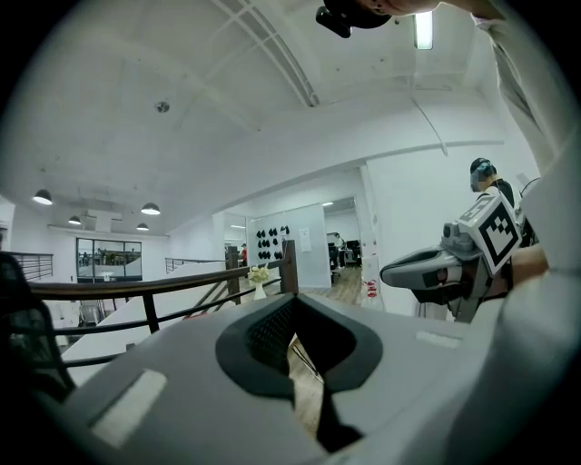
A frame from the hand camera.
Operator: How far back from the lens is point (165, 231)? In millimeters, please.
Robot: 3962 mm.
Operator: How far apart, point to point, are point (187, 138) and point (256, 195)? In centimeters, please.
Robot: 206.8 cm.
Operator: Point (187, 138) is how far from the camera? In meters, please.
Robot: 2.151 m.
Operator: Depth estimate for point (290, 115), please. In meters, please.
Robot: 2.012 m.
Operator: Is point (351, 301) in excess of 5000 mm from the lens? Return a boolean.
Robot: False
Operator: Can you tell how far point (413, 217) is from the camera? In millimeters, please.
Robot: 1196 mm.
